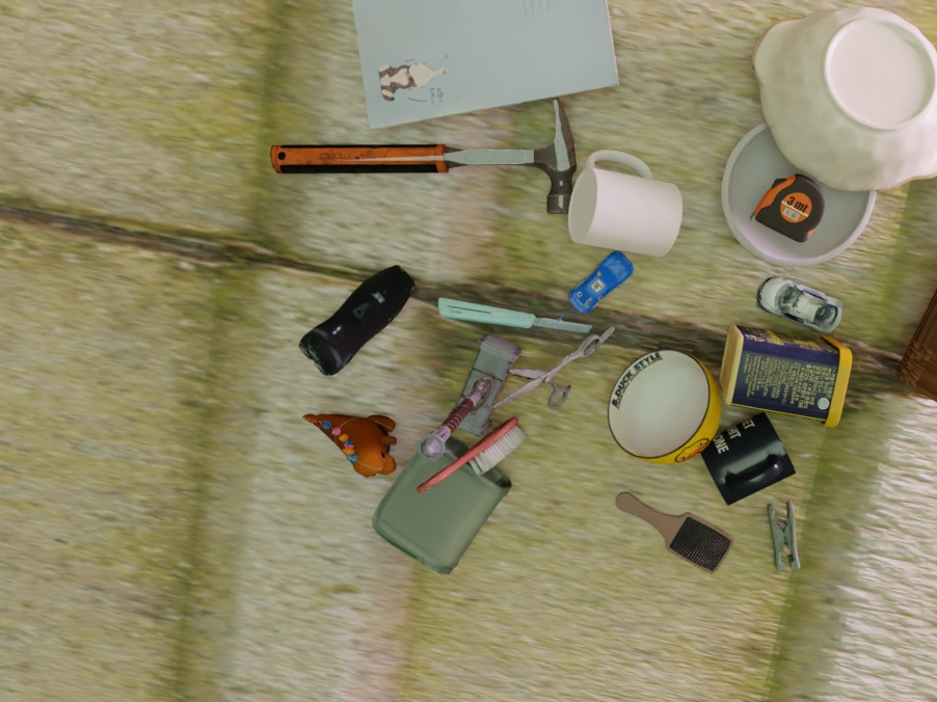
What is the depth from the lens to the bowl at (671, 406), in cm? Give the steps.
Edges: (607, 407), (722, 407)
Actual span across the view ≈ 11.8 cm
Span in the image = 722 − 607 = 115 px
Focal length ≈ 950 px
Depth = focal length × actual span / span in the image = 950 × 11.8 / 115 = 97.5 cm
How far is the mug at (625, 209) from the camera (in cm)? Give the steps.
Edges: (569, 203), (682, 203)
Actual span across the view ≈ 11.3 cm
Span in the image = 682 − 569 = 113 px
Depth = focal length × actual span / span in the image = 950 × 11.3 / 113 = 95.0 cm
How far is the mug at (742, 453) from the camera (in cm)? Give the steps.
Edges: (710, 474), (780, 439)
Actual span across the view ≈ 8.0 cm
Span in the image = √((780 − 710)² + (474 − 439)²) = 78 px
Depth = focal length × actual span / span in the image = 950 × 8.0 / 78 = 97.4 cm
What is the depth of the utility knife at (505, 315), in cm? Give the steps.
Edges: (438, 305), (587, 332)
Actual span across the view ≈ 16.1 cm
Span in the image = √((587 − 438)² + (332 − 305)²) = 151 px
Depth = focal length × actual span / span in the image = 950 × 16.1 / 151 = 101.3 cm
